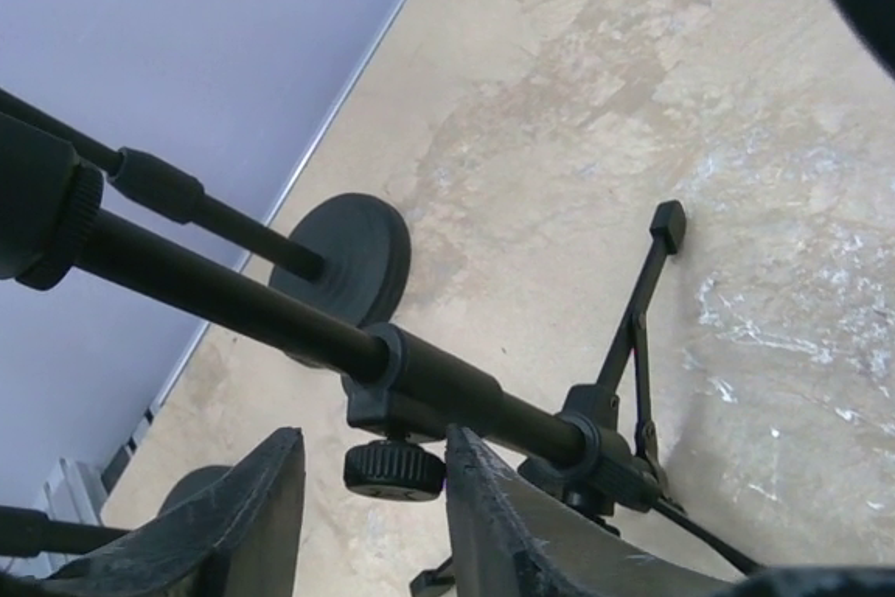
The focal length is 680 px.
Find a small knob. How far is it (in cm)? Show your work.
Location: (393, 468)
Edge pixels: (391, 500), (398, 441)
Span in pixels = sqrt((398 - 391)**2 + (500 - 441)**2) = 59 px
Real span ~ 1.5 cm
Distance = focal length * real span / span in pixels = 680 * 1.5 / 59 = 17.3 cm
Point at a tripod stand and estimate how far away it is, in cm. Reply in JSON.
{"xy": [218, 289], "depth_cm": 13.5}
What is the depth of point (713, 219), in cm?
27.0
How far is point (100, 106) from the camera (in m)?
0.458
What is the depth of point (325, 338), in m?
0.150
